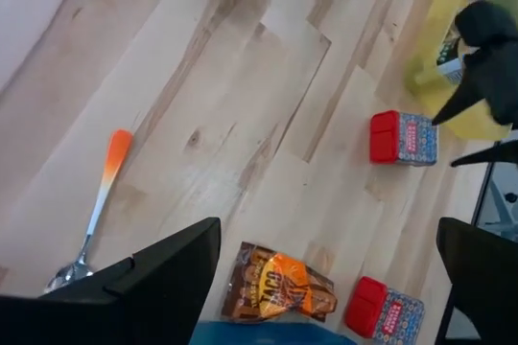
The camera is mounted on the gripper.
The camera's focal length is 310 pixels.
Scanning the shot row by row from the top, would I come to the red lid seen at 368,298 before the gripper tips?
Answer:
Nope.
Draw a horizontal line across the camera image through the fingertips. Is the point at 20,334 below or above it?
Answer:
Below.
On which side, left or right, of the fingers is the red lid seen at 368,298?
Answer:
Right.
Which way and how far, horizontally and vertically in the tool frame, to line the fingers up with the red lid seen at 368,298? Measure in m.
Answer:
0.068 m right and 0.213 m down.
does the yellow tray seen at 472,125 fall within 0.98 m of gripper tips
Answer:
Yep.
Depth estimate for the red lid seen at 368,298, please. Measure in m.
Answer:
0.376 m.
